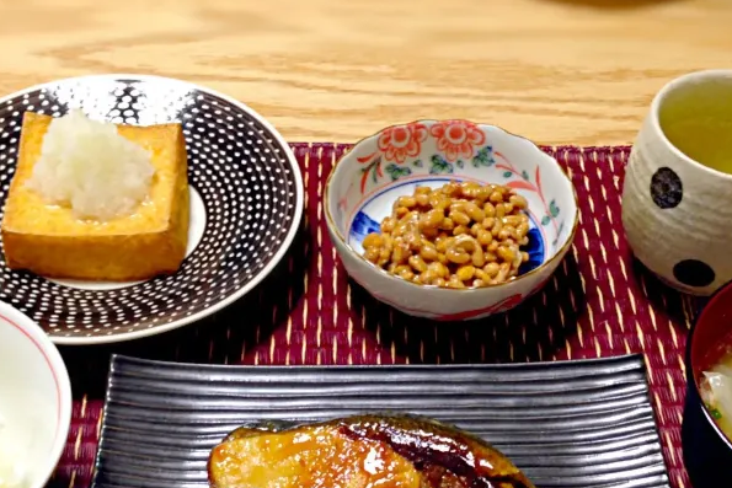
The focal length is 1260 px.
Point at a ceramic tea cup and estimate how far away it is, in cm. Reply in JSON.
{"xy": [728, 176], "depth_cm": 49.2}
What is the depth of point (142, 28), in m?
0.729
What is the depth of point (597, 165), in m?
0.615
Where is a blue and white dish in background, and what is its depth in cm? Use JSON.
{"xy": [442, 166], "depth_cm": 58.9}
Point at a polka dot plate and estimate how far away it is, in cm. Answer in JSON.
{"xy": [107, 311], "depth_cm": 51.8}
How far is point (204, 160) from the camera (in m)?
0.590
